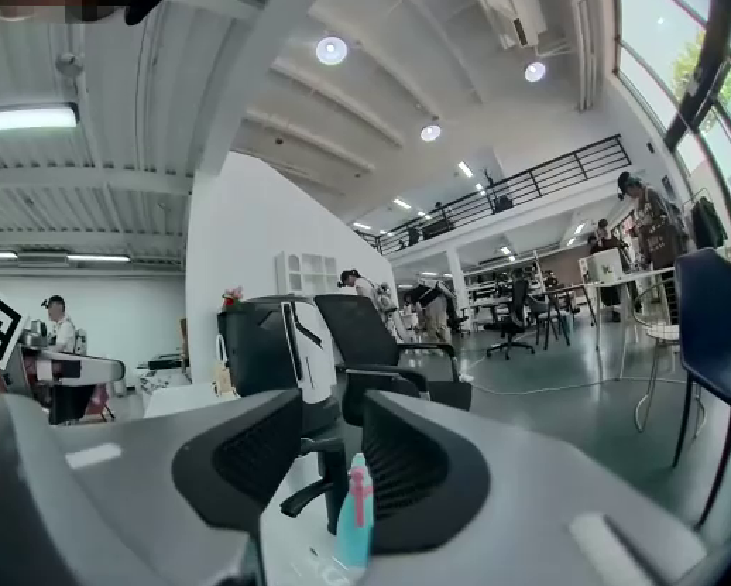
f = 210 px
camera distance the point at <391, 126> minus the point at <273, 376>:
13 ft.
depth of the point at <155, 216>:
7 ft.
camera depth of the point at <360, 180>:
23 ft.
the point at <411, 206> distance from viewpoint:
25 ft.
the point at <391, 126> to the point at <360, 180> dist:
7 ft.
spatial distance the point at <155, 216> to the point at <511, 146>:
24 ft.
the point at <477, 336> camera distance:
14 ft.
